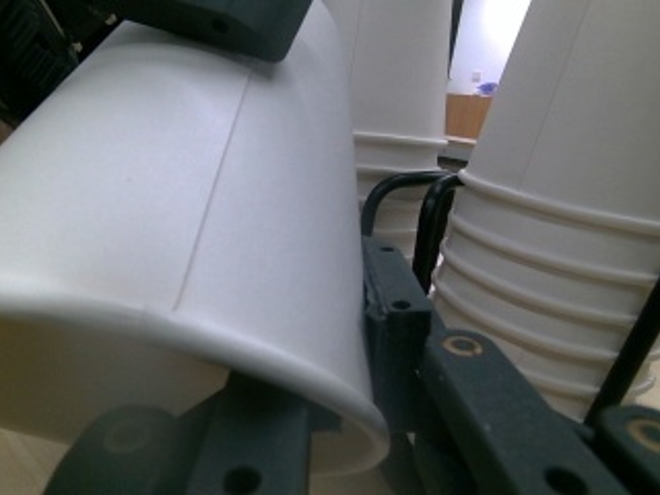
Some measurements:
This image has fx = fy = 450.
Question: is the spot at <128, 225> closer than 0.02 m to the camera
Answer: No

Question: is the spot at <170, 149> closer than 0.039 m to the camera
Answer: No

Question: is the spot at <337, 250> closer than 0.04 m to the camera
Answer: No

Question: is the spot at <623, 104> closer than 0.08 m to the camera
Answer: No

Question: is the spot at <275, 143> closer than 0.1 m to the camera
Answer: Yes

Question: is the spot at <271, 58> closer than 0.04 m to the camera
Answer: No

